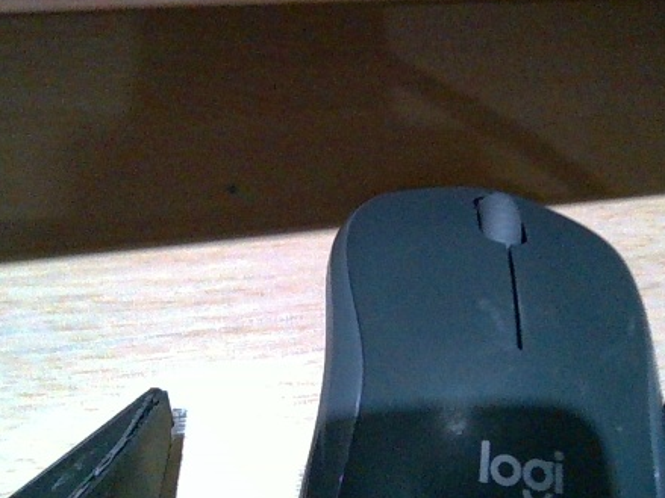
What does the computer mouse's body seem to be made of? It seems to be made of dark plastic.
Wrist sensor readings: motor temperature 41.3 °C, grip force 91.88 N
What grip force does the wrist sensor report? The reported grip force is 91.88 N.
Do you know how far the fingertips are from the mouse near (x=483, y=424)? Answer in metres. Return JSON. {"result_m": 0.016}
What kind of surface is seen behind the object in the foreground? A light, wood-grained surface
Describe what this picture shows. A dark computer mouse with a scroll wheel and a "logi" logo is seen up close over a pale wood-grained surface, with a darker brown area behind it and a dark object at the lower left.
